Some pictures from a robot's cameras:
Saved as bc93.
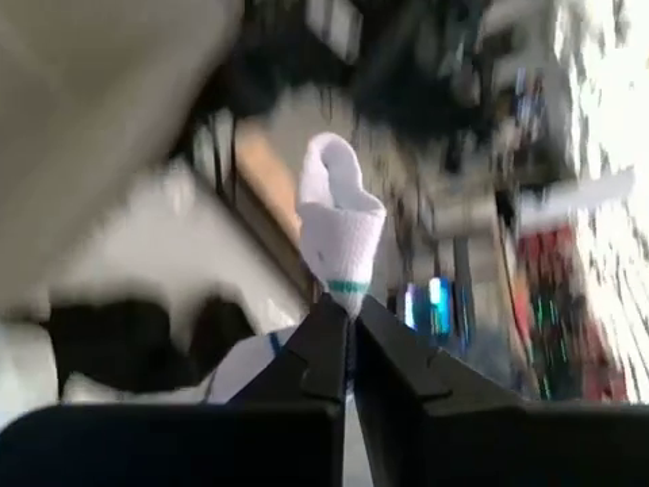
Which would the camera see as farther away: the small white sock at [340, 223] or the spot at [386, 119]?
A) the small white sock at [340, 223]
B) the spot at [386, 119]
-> B
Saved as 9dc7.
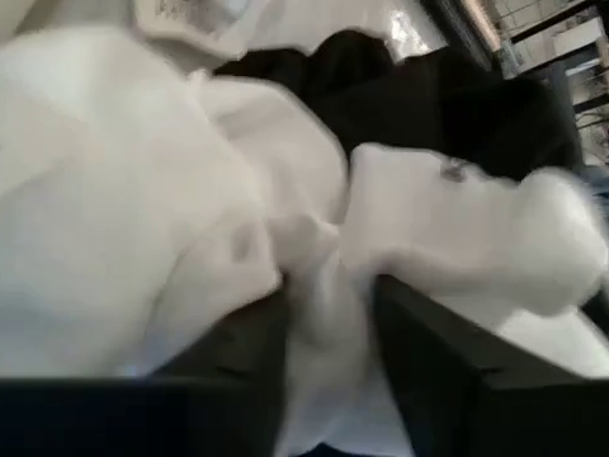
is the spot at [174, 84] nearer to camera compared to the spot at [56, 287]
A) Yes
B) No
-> B
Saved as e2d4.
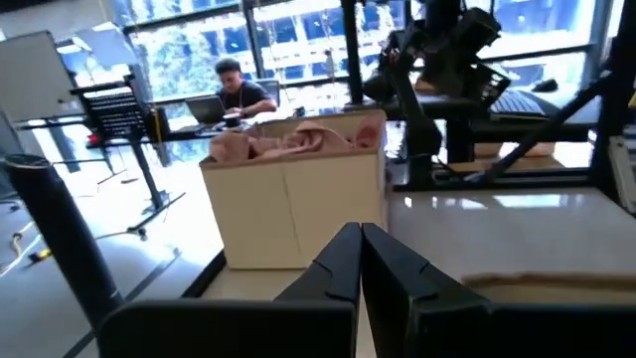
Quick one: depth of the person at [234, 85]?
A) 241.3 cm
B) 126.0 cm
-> A
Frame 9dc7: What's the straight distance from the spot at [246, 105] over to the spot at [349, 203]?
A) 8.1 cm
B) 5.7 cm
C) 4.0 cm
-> C
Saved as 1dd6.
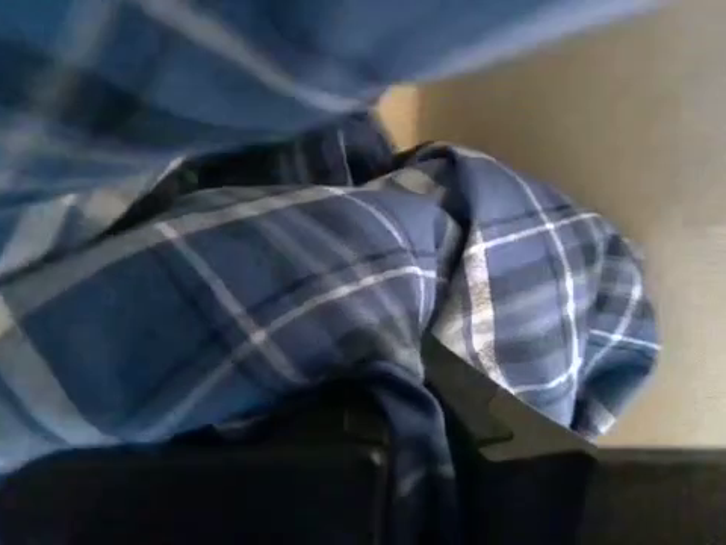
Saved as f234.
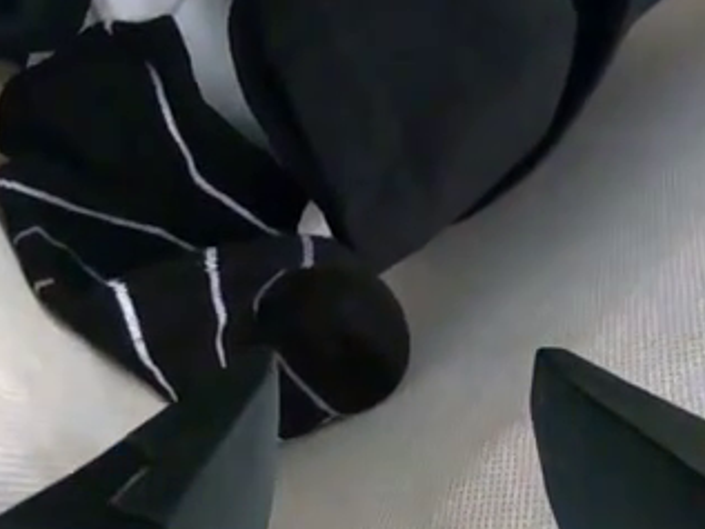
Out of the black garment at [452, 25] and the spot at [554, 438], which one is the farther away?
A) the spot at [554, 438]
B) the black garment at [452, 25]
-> B
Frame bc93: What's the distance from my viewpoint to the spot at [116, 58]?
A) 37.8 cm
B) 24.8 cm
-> A
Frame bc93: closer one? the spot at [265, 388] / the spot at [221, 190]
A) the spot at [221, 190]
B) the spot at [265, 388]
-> B
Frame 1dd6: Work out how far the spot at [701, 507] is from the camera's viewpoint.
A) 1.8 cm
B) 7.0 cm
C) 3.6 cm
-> C
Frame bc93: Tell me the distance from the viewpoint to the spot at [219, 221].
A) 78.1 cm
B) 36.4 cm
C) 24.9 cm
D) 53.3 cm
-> D
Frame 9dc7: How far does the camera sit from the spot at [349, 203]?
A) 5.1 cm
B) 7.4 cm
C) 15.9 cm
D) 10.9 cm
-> D
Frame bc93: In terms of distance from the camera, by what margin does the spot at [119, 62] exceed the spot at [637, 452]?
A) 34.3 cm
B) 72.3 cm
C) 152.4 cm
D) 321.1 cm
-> A
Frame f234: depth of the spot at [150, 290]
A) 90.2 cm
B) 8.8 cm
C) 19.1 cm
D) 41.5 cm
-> C
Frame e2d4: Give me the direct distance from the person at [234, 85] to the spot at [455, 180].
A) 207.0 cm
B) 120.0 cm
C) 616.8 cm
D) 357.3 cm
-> A
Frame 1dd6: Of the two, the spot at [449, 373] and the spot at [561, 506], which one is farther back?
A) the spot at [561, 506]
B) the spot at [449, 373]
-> B
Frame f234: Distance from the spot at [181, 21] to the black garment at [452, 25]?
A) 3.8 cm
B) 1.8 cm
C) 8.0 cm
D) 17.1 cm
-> C
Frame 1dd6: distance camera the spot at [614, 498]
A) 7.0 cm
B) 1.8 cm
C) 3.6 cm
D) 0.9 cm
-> C
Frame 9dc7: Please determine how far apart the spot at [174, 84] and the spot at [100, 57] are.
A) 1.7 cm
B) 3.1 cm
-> A
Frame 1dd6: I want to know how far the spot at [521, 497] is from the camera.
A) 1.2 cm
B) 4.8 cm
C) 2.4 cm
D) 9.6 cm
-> B
